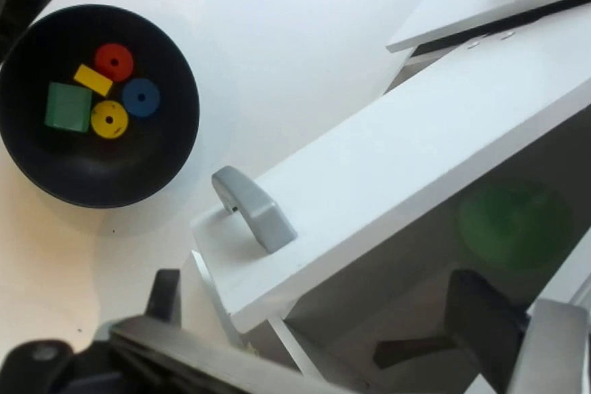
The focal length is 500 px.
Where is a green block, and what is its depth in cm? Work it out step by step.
Pixel: (67, 107)
Edge pixels: (65, 131), (71, 84)
Apparent span = √((71 − 65)² + (131 − 84)²) = 47 px
Real span ≈ 4.2 cm
Distance from the camera = focal length × real span / apparent span = 500 × 4.2 / 47 = 44.7 cm
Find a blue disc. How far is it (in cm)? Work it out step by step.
Pixel: (150, 104)
Edge pixels: (121, 97), (160, 97)
Apparent span = 160 − 121 = 39 px
Real span ≈ 3.6 cm
Distance from the camera = focal length × real span / apparent span = 500 × 3.6 / 39 = 46.2 cm
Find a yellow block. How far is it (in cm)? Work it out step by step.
Pixel: (92, 81)
Edge pixels: (77, 71), (110, 89)
Apparent span = √((110 − 77)² + (89 − 71)²) = 38 px
Real span ≈ 3.3 cm
Distance from the camera = focal length × real span / apparent span = 500 × 3.3 / 38 = 43.4 cm
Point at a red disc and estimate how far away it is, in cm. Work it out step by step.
Pixel: (124, 70)
Edge pixels: (94, 62), (133, 62)
Apparent span = 133 − 94 = 39 px
Real span ≈ 3.6 cm
Distance from the camera = focal length × real span / apparent span = 500 × 3.6 / 39 = 46.2 cm
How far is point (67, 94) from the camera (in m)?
0.447
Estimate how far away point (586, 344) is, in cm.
11.0
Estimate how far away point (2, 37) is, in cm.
103.8
